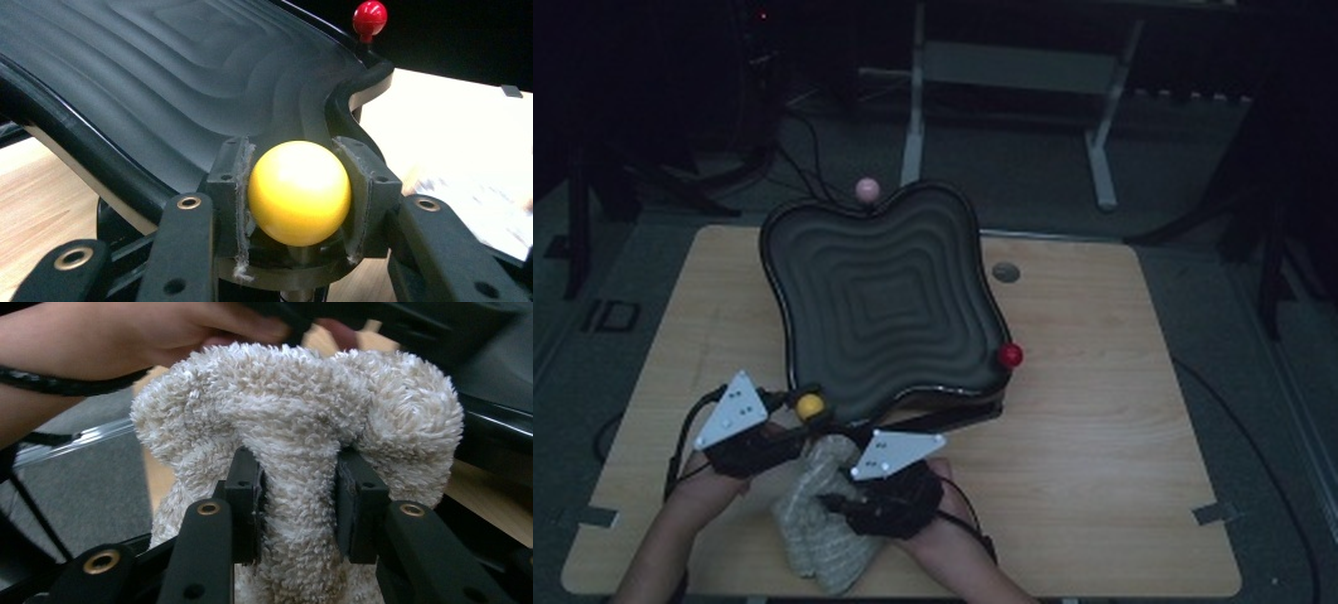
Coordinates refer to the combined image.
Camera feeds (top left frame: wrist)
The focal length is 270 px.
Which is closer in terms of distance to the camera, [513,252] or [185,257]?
[185,257]

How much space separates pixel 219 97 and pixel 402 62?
55.3 cm

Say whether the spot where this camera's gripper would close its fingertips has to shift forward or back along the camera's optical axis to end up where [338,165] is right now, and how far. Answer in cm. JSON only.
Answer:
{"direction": "back", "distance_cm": 2.2}

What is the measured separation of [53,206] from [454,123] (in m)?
0.485

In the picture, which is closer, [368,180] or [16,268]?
[368,180]

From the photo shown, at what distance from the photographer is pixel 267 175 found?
0.084 meters

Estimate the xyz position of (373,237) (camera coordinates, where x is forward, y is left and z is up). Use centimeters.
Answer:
(7.7, -3.0, -2.4)

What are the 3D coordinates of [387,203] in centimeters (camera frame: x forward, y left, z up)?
(7.5, -3.3, -1.4)

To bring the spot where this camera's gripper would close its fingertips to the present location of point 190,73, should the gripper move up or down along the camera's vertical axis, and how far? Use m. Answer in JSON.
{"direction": "up", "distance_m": 0.059}

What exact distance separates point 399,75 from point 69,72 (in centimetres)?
52.4

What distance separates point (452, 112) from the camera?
1.289 feet

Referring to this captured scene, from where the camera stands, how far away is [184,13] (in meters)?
0.252

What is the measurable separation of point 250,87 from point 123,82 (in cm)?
8.9

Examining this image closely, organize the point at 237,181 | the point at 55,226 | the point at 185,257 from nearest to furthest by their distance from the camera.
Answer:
the point at 185,257 < the point at 237,181 < the point at 55,226

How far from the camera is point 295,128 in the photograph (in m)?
0.195

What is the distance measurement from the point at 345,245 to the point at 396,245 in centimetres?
2.2

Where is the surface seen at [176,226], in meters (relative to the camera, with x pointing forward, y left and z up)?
(0.063, 0.021, -0.017)

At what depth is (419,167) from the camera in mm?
297

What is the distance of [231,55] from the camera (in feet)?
0.765

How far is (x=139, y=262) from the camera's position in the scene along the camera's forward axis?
65 mm

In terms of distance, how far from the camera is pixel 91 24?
188 mm

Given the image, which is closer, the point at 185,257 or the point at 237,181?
the point at 185,257

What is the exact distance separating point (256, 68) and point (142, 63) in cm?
8.9

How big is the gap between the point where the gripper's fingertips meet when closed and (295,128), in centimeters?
8.6

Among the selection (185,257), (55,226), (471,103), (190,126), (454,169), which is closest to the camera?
(185,257)

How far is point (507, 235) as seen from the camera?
0.222m

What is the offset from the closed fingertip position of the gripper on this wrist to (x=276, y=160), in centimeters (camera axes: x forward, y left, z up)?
(-2.5, 0.7, -0.1)
